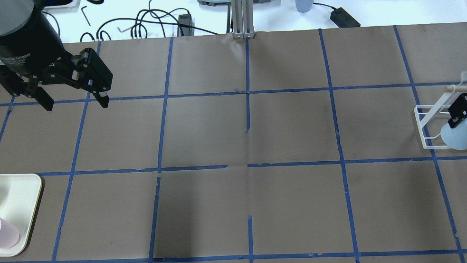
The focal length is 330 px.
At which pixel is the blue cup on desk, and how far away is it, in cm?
(303, 6), 118.8 cm
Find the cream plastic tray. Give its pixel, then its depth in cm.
(17, 195), 87.8 cm
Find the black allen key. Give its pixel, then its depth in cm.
(81, 9), 128.9 cm
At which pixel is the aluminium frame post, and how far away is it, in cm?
(243, 21), 100.3 cm
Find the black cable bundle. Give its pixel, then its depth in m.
(145, 16), 1.232 m
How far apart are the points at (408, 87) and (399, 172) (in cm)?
27.2
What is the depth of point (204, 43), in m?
1.076
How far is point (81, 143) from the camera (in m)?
0.943
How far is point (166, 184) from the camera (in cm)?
87.4
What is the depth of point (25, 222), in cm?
84.5
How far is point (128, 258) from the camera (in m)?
0.799
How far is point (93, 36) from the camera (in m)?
1.189
